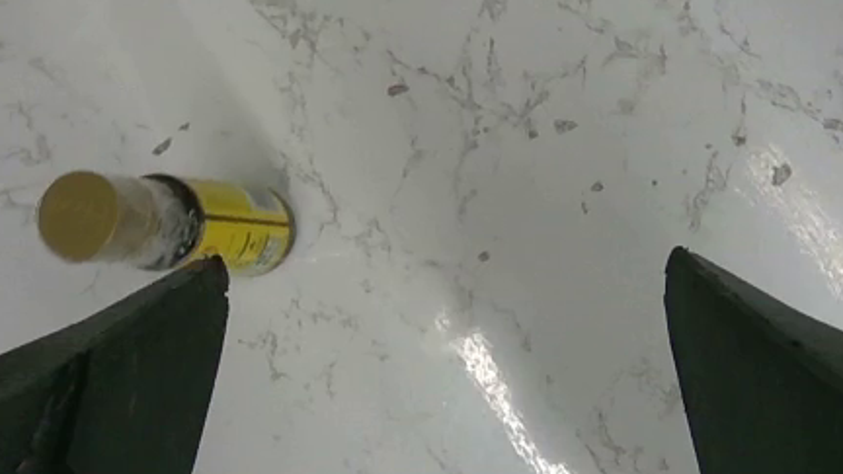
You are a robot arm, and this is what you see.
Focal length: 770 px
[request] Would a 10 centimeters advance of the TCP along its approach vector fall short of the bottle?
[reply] no
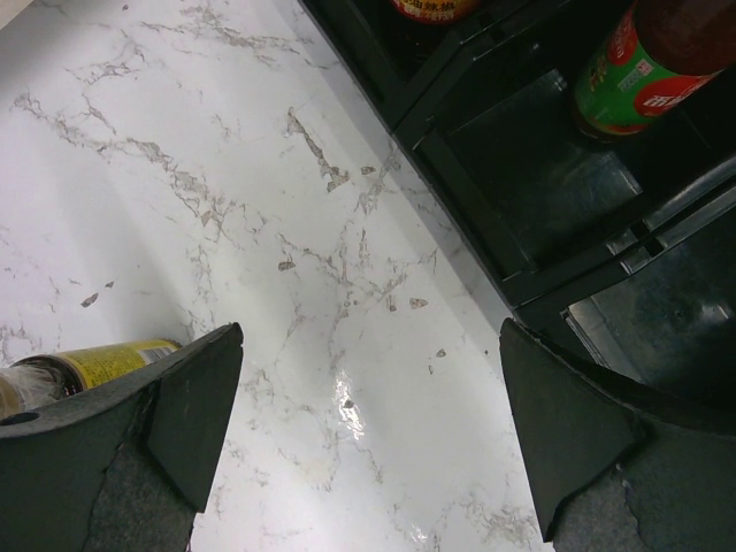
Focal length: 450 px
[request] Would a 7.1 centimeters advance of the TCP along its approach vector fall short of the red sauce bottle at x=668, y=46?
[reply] yes
